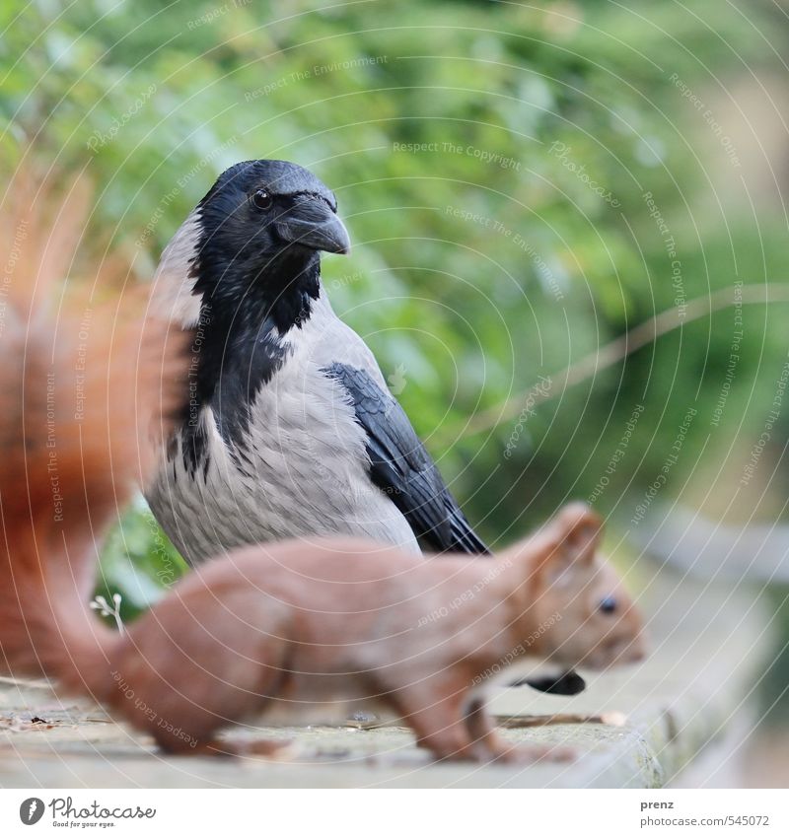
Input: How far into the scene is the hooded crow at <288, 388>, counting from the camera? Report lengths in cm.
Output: 82.3 centimeters.
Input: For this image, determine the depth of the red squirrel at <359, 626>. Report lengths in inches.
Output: 28.5 inches.
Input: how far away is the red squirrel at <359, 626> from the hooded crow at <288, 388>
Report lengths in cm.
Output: 14.4 centimeters.
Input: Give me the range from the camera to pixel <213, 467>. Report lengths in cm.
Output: 81.8 centimeters.
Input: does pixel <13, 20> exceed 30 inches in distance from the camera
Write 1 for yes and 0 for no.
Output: 1
